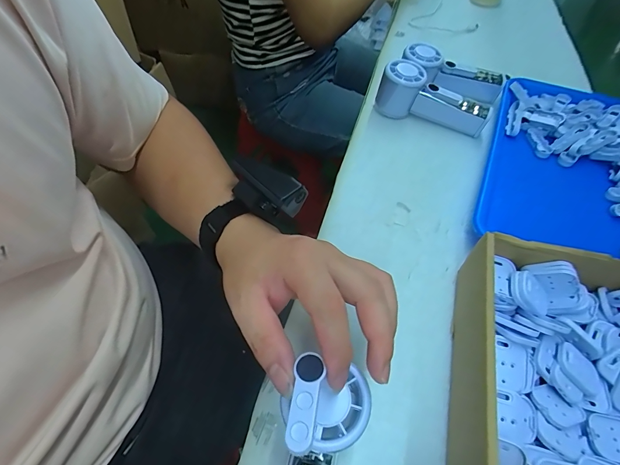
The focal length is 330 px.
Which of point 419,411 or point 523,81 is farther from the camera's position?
point 523,81

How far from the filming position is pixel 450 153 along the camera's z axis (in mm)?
443

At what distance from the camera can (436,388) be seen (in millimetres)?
270

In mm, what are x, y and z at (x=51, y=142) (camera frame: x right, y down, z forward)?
(-158, -55, 202)

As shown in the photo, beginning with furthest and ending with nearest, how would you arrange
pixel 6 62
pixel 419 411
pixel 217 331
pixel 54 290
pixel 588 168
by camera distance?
pixel 588 168 > pixel 217 331 > pixel 419 411 > pixel 54 290 > pixel 6 62

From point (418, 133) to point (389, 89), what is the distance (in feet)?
0.236

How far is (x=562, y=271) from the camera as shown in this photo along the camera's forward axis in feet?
0.903

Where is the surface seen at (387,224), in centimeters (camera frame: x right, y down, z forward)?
(8.5, -0.9, 36.3)

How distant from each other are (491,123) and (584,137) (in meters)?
0.110

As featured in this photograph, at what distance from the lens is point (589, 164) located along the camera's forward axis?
16.55 inches

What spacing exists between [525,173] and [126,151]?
493mm

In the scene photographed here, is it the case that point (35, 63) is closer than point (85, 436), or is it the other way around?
point (35, 63)

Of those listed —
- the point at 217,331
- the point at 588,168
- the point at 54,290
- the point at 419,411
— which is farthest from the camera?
the point at 588,168

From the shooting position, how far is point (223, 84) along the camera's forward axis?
152.5cm

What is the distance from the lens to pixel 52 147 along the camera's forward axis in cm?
20.3

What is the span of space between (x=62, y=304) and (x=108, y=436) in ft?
0.348

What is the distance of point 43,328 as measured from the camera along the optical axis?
0.719ft

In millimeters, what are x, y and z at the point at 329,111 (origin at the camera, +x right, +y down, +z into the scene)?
(49, -305, 825)

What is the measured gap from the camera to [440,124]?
1.521 feet

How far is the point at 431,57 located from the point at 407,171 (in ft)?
0.594

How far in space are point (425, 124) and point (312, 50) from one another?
1.204 feet

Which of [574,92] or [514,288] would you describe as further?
[574,92]

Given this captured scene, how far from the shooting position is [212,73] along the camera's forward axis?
4.984 feet
